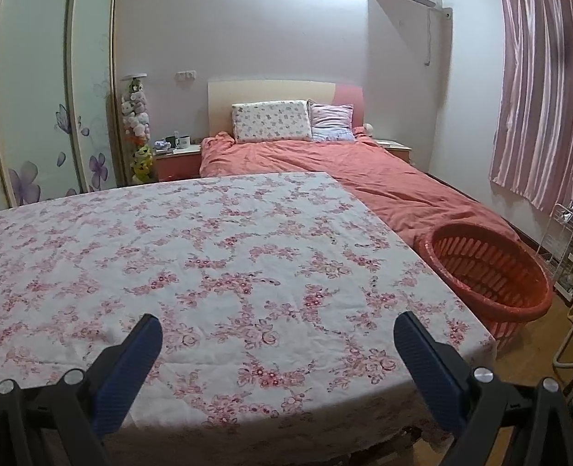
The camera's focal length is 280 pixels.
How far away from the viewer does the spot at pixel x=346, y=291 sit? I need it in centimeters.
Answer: 31.5 centimeters
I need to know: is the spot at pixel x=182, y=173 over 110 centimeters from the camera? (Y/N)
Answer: Y
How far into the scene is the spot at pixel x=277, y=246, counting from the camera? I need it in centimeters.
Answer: 39.8 centimeters
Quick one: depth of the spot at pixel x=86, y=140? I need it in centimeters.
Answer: 154.7 centimeters
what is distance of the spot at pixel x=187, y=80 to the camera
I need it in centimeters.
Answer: 215.1 centimeters
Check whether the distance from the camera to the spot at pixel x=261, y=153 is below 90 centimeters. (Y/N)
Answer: N
